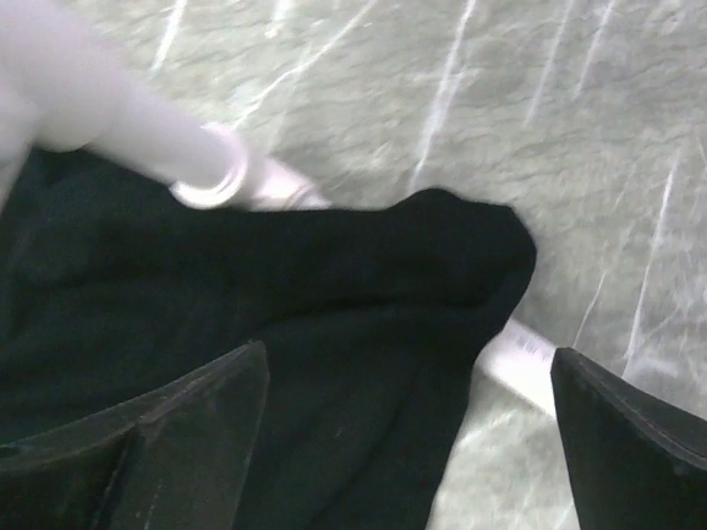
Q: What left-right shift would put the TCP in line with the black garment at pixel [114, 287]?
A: 14.9 centimeters to the left
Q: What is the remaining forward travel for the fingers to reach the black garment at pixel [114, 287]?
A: ~8.7 centimeters
